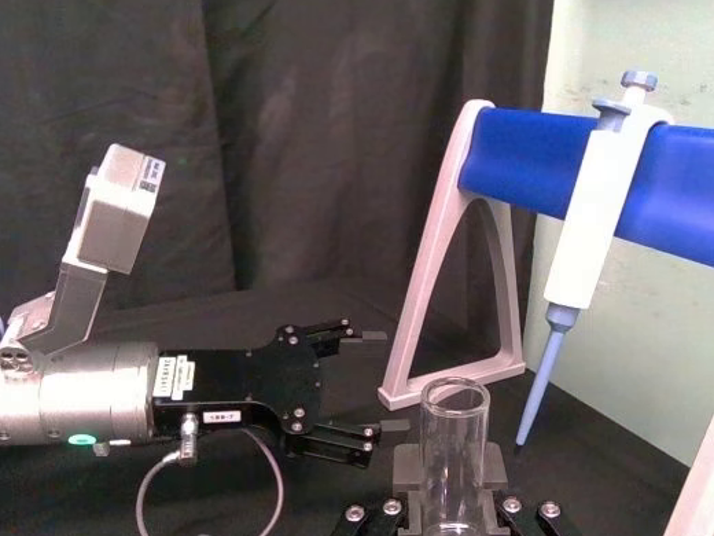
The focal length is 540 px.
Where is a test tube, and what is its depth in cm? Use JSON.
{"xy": [453, 402], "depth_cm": 14.6}
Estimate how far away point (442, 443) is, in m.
0.14
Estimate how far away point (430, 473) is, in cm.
14.3
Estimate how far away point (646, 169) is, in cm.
31.1
